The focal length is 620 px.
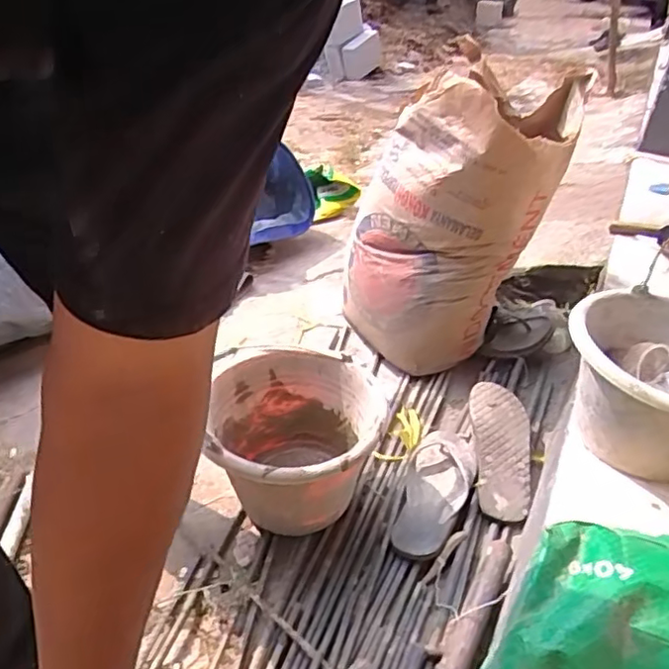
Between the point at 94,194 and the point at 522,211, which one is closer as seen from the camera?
the point at 94,194

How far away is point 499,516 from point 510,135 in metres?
0.575

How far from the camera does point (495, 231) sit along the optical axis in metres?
1.042

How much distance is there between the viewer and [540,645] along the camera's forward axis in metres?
0.334

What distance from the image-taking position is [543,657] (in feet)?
1.076

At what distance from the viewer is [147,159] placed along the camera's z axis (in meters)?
0.241

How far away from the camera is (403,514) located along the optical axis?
0.953 meters

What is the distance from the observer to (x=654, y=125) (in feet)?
5.323

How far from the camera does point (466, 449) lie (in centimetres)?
104.4

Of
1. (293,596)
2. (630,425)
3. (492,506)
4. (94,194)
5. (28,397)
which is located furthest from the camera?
(28,397)

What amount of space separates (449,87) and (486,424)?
1.782 ft

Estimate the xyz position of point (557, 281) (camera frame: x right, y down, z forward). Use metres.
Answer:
(0.485, -0.115, 1.356)

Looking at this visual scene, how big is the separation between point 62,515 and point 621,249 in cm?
125.8

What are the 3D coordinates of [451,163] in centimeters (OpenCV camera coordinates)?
(18.8, -27.4, 100.0)

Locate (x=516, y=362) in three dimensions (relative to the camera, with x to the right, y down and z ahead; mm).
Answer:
(361, 56, 1238)

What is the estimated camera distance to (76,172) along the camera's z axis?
0.814 ft

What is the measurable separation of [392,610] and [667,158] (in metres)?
1.268

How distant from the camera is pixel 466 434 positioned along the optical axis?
109.7cm

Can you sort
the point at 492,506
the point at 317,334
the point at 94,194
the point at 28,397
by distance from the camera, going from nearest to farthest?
the point at 94,194, the point at 492,506, the point at 28,397, the point at 317,334

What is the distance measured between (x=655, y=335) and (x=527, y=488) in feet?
0.991

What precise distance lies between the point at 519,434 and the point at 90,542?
831 millimetres

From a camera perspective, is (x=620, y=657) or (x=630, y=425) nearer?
(x=620, y=657)
